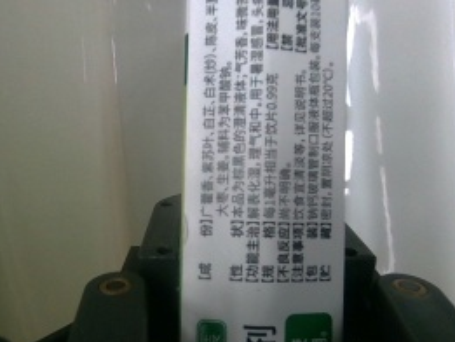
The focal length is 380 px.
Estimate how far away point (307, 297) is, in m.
0.070
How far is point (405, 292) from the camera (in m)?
0.073
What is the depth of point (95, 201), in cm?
17.1
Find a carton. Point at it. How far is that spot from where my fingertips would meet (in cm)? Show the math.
Where the fingertips would meet: pixel (231, 231), depth ≈ 11.2 cm
Carton: pixel (260, 157), depth ≈ 7.0 cm
Ahead = object depth − fingertip depth = 7.0 − 11.2 = -4.2 cm
Right of the fingertips ≈ 0.2 cm
Down from the fingertips ≈ -1.6 cm
Distance = √(ahead² + right² + down²) = √((-4.2)² + 0.2² + (-1.6)²) = 4.5 cm
